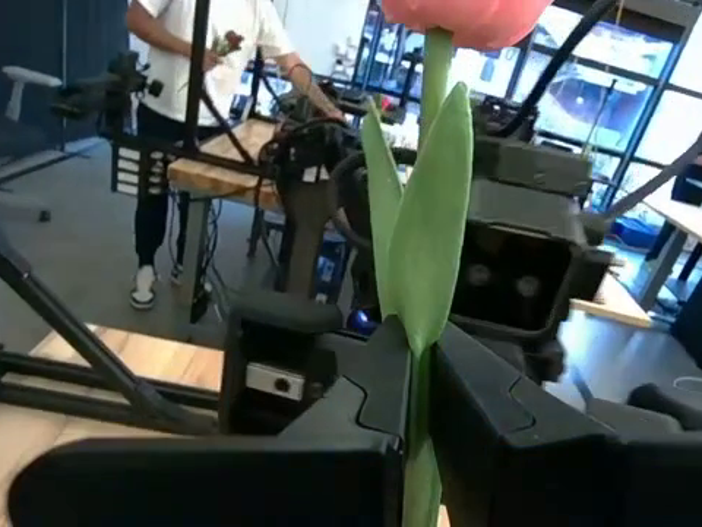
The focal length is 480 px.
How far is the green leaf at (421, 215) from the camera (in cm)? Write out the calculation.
Real size ≈ 1.4 cm
Endpoints: (398, 212), (463, 222)
Apparent size = √((463 - 398)² + (222 - 212)²) = 66 px
Distance = focal length × real size / apparent size = 480 × 1.4 / 66 = 10.2 cm
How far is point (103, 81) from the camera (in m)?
1.479
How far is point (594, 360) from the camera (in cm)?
282.8
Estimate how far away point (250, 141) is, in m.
1.847
